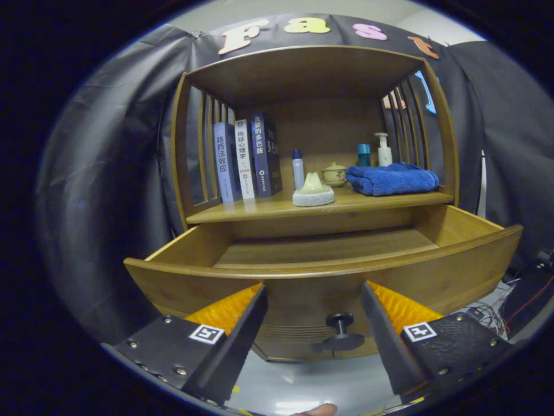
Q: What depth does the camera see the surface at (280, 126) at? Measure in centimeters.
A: ~62.5 centimeters.
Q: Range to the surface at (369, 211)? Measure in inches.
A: ~17.2 inches.
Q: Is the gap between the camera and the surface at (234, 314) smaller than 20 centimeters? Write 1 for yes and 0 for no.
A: 1
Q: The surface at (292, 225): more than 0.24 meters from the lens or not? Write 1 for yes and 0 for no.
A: 1
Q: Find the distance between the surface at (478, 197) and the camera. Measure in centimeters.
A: ~60.7 centimeters.
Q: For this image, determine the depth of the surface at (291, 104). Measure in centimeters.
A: ~59.6 centimeters.
